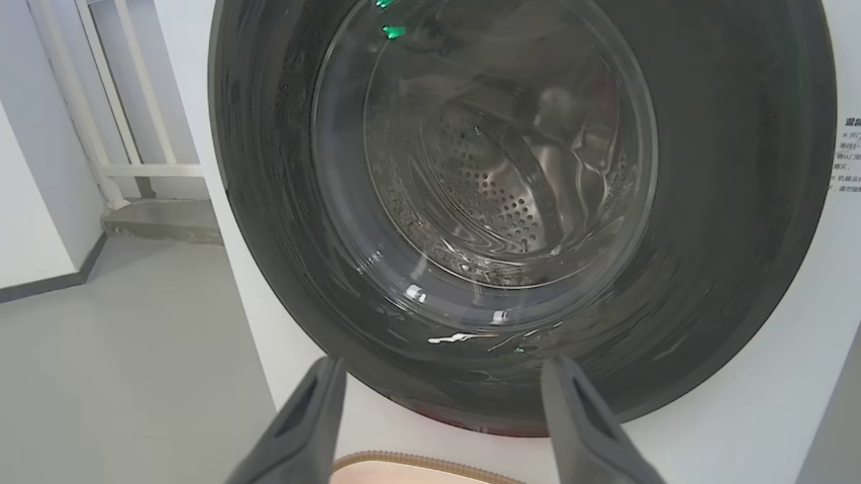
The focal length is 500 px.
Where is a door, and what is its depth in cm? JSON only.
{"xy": [742, 129], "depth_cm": 27.3}
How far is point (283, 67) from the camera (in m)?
0.398
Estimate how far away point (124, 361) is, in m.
1.027
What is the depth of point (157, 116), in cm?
147.7
